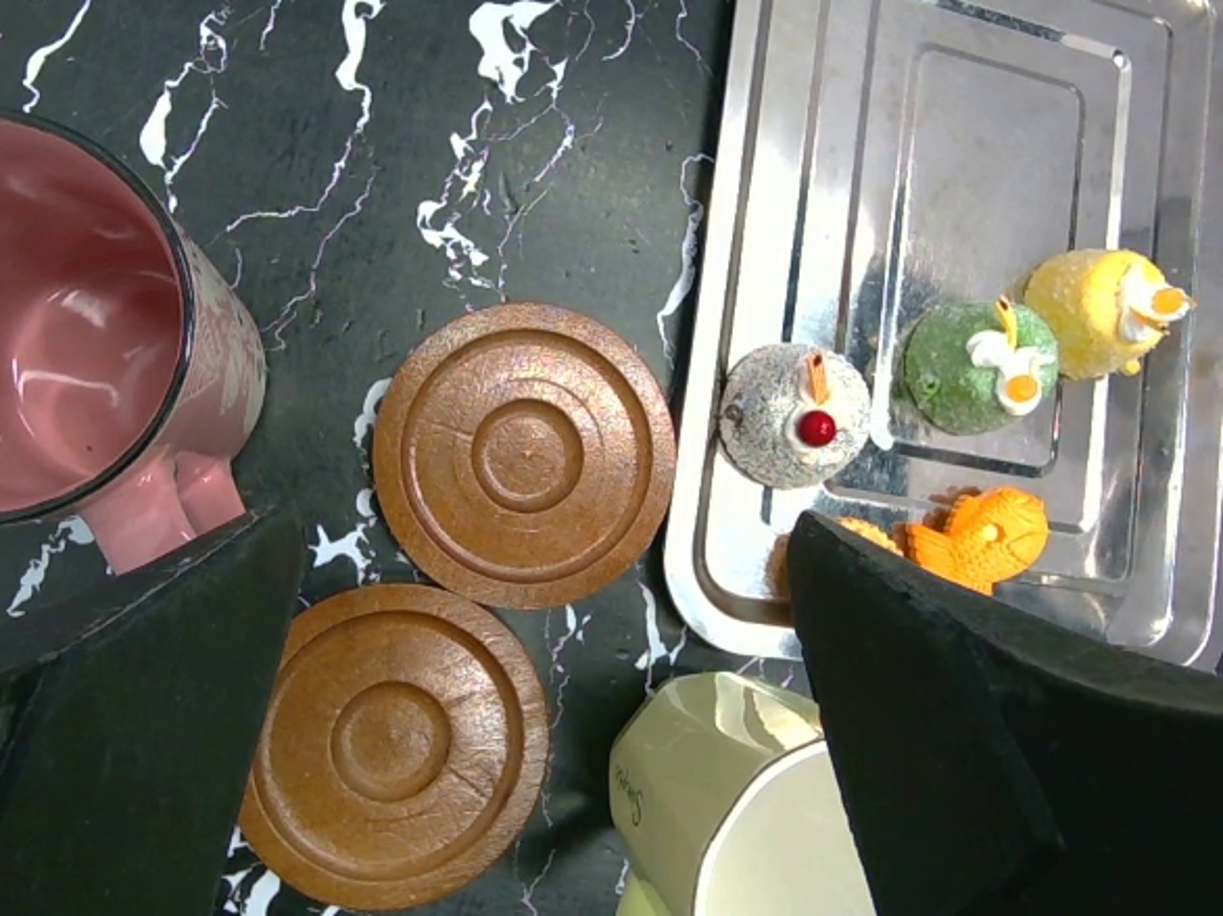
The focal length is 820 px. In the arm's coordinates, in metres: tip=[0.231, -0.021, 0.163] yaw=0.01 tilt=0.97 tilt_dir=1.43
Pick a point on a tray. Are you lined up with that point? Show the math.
Tray: pixel (971, 97)
Where the gripper would land, going straight down: (459, 507)
Error right in the image ≈ 0.219 m
Error up in the image ≈ 0.177 m
Image right, in the arm's axes = (cos(yaw), sin(yaw)) = (cos(0.01), sin(0.01)) = (1.000, 0.010)
Image up, in the arm's axes = (-sin(yaw), cos(yaw)) = (-0.010, 1.000)
Move = error right × image right + error up × image up = 0.219 × (1.000, 0.010) + 0.177 × (-0.010, 1.000) = (0.217, 0.179) m
New position = tip + move = (0.231, -0.021) + (0.217, 0.179) = (0.448, 0.158) m
Distance to move = √(0.217² + 0.179²) = 0.281 m
Lined up (within 0.02 m)? 0.281 ≥ 0.02, so no
